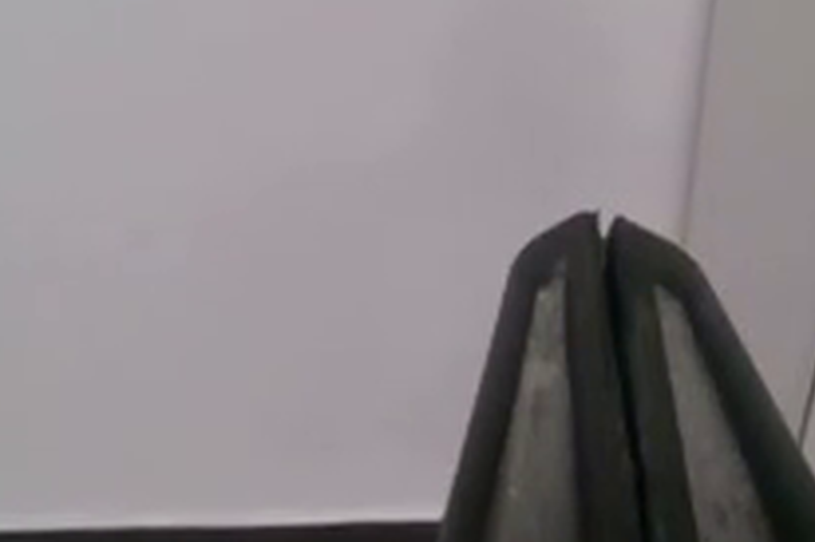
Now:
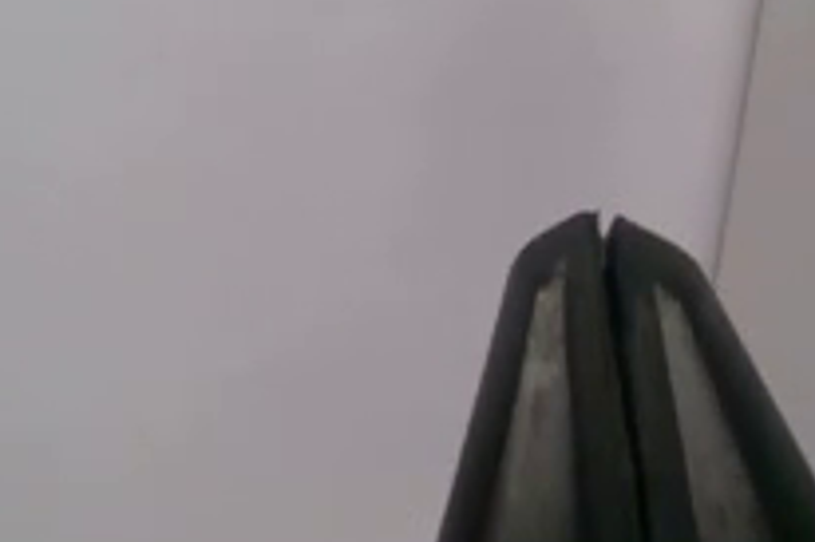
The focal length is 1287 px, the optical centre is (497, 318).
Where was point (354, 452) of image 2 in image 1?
[369, 335]
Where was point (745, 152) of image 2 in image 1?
[715, 39]
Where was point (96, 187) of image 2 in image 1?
[140, 79]
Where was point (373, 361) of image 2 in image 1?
[386, 246]
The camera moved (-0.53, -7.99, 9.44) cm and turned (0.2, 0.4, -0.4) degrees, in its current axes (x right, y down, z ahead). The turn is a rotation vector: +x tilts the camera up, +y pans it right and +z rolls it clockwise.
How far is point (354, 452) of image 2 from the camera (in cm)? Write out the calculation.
In image 1: (369, 335)
Lens distortion: small
Without the rotation = (369, 335) rotated by (-0.2, -0.4, 0.4) degrees = (360, 339)
Parallax in y = 339 - 452 = -113 px
Pixels from centre = 339 - 318 = 21 px
Depth = (focal length * move down - pixels from centre * move ahead) / parallax = (1287 * (-7.99) - 21 * 9.44) / (-113) = (-10283.13 - 198.24) / (-113) = -10481.37 / (-113) = 92.8 cm
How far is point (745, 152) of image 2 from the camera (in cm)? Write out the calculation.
In image 1: (715, 39)
Lens distortion: small
Without the rotation = (715, 39) rotated by (-0.2, -0.4, 0.4) degrees = (708, 46)
Parallax in y = 46 - 152 = -106 px
Pixels from centre = 46 - 318 = -272 px
Depth = (focal length * move down - pixels from centre * move ahead) / parallax = (1287 * (-7.99) - (-272) * 9.44) / (-106) = (-10283.13 - (-2567.68)) / (-106) = -7715.45 / (-106) = 72.8 cm
